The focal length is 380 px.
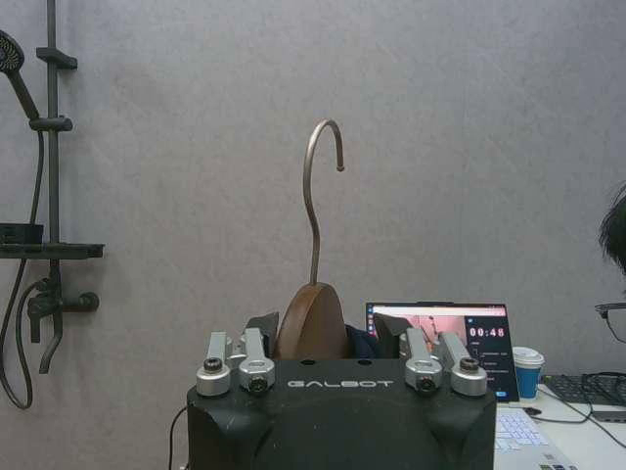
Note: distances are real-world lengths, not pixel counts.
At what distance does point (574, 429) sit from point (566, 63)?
955 mm

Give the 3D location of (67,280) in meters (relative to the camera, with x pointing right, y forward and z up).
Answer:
(-0.747, 1.179, -0.130)

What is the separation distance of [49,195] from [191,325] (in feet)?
1.85

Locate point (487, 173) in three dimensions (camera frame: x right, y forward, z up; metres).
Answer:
(0.514, 1.096, 0.186)

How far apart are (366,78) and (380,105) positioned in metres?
0.09

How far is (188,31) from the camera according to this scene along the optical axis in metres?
1.12

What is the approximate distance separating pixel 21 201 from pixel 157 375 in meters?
0.69

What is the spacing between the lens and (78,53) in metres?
1.15

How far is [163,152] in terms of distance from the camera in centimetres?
114.5

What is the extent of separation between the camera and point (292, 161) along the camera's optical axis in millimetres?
1124

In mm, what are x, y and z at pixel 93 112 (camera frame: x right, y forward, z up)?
(-654, 1152, 384)

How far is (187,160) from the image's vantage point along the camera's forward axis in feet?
3.75

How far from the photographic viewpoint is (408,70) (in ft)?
3.59

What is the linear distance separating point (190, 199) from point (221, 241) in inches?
6.20

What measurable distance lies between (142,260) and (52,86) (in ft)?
1.85

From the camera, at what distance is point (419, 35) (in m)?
1.09

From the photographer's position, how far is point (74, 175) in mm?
1165

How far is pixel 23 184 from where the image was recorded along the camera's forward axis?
3.851ft
